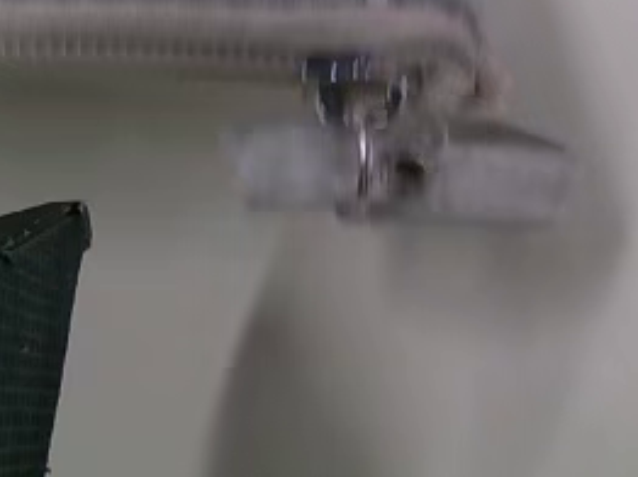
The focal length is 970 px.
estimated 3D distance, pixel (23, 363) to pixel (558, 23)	11 cm
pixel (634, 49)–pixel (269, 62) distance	7 cm
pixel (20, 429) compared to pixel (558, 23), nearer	Pixel (20, 429)
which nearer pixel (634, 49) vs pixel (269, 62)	Pixel (269, 62)
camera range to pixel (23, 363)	8 cm
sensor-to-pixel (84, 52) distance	11 cm
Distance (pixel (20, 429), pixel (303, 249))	5 cm
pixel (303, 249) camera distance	13 cm
